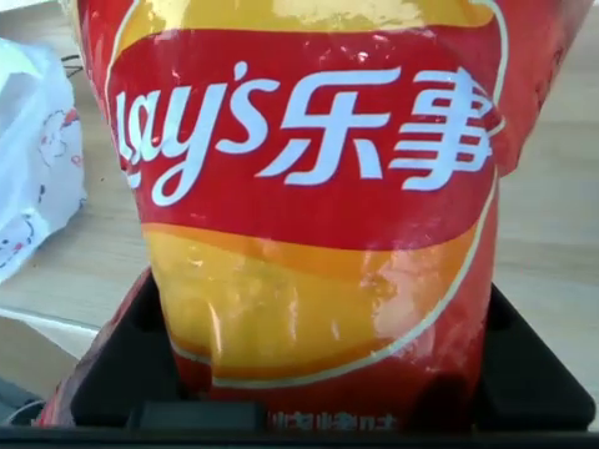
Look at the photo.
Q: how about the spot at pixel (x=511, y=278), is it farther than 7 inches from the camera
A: yes
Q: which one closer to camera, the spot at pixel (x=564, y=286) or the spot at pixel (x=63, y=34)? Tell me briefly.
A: The nearer one is the spot at pixel (x=564, y=286).
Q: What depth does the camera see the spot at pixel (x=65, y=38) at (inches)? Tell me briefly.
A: The spot at pixel (x=65, y=38) sits about 26.4 inches away.
